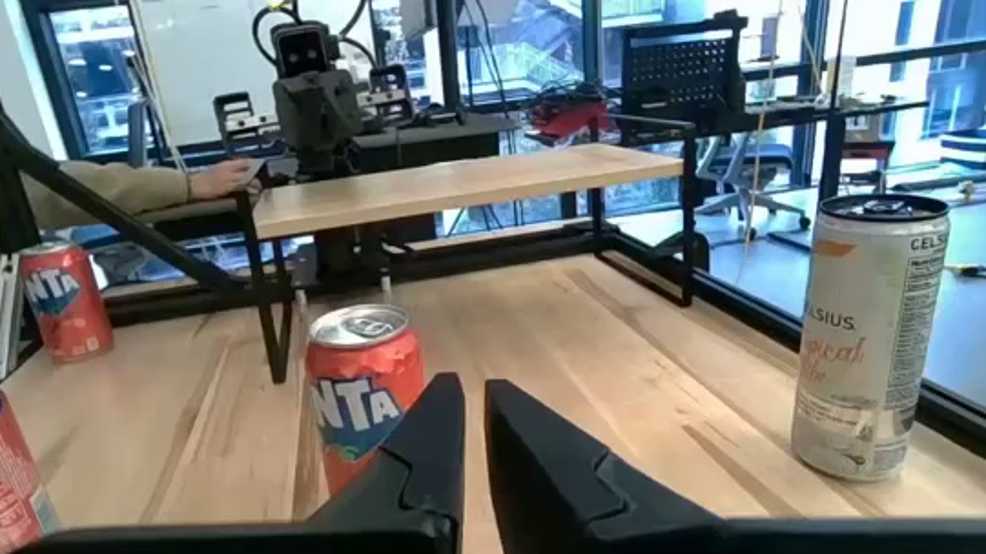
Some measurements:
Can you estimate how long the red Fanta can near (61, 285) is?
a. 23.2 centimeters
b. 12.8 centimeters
b
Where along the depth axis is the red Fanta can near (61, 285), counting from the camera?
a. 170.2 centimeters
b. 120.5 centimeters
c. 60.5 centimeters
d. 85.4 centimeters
c
